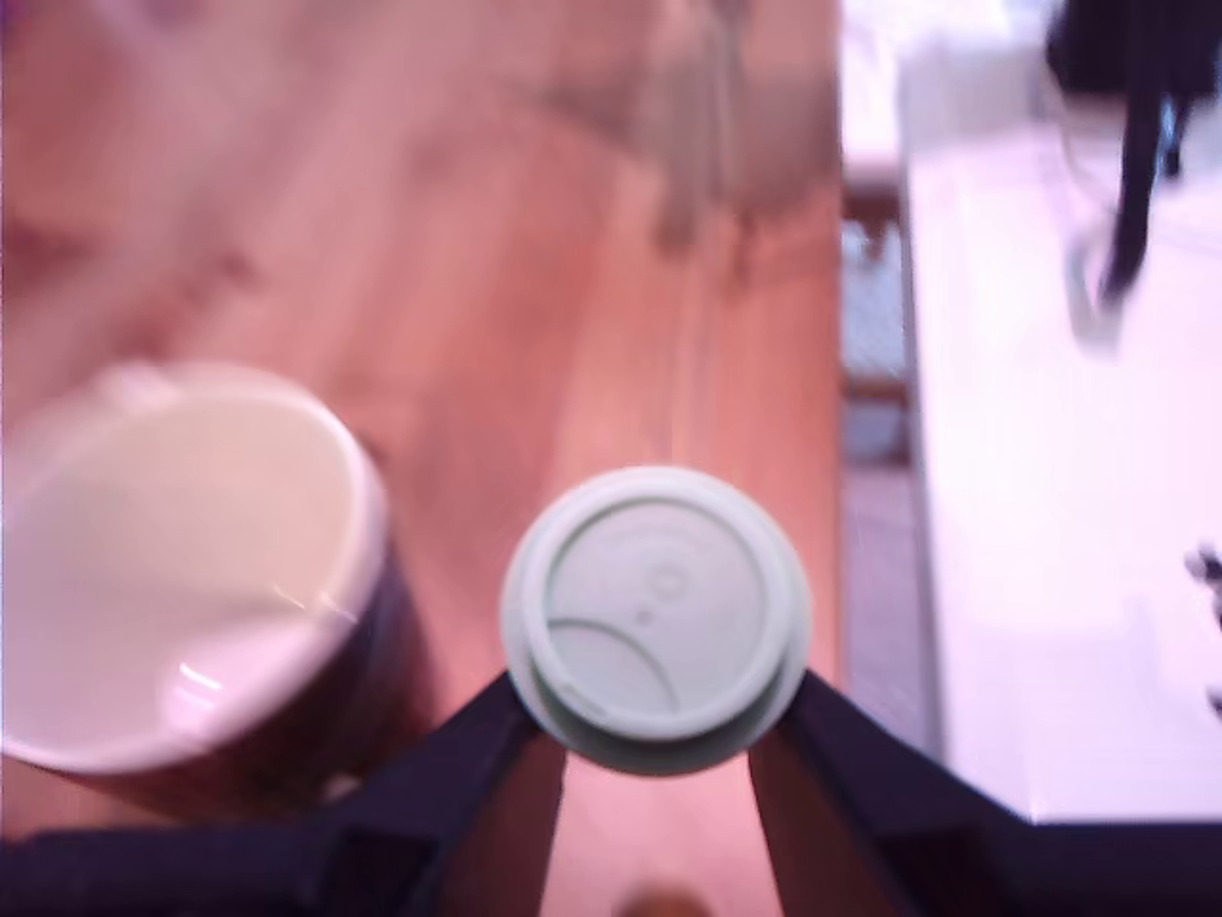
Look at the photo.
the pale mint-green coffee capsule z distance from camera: 10 centimeters
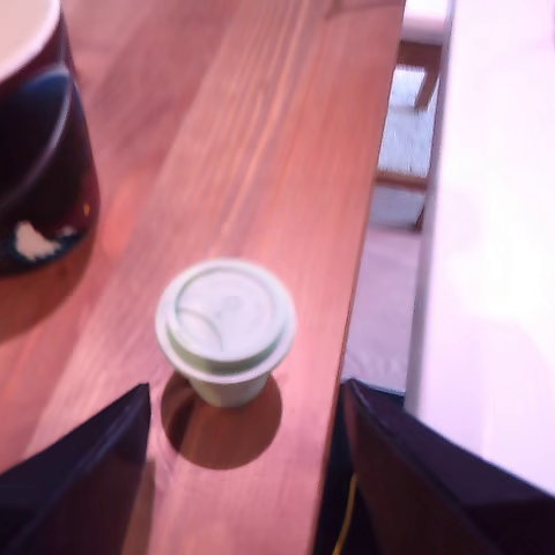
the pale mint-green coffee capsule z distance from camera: 13 centimeters
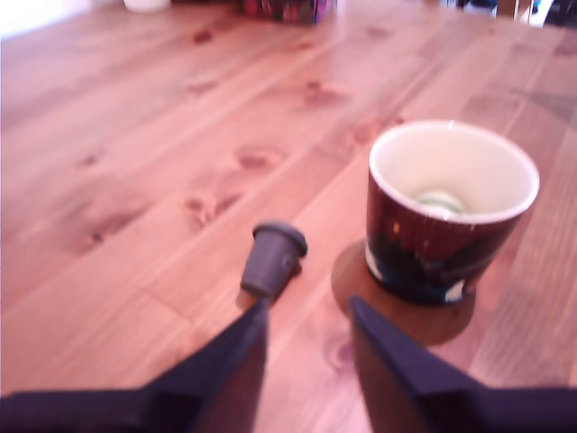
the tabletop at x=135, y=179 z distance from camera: 33 centimeters
